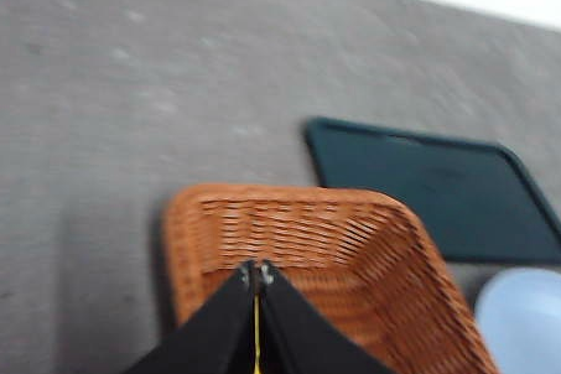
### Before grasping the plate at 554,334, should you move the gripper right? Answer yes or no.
yes

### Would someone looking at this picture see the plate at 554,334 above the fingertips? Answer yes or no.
no

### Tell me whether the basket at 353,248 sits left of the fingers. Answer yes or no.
no

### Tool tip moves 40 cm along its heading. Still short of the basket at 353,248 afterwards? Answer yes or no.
no

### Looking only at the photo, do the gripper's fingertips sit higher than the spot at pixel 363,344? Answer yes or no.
yes

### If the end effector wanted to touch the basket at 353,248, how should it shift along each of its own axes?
7.4 cm to the right; 13.9 cm down; 26.7 cm forward

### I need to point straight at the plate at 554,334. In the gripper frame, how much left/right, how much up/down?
24.8 cm to the right; 22.7 cm down

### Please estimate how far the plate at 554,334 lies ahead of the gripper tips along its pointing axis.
about 27.9 cm

